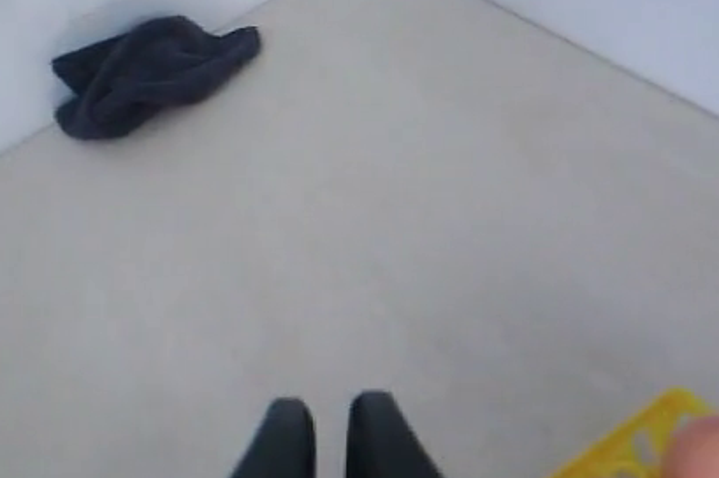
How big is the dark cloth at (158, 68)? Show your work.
Real size ≈ 21.4 cm
Endpoints: (55, 111), (256, 28)
Size in the image = √((256 − 55)² + (111 − 28)²) = 217 px
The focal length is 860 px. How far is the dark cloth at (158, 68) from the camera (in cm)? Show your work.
Distance = focal length × real size ÷ size in the image = 860 × 21.4 ÷ 217 = 84.8 cm
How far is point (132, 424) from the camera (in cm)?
53.2
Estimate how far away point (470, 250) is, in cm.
54.0
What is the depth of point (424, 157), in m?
0.63
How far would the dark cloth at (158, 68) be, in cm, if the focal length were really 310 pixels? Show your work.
Distance = focal length × real size ÷ size in the image = 310 × 21.4 ÷ 217 = 30.6 cm
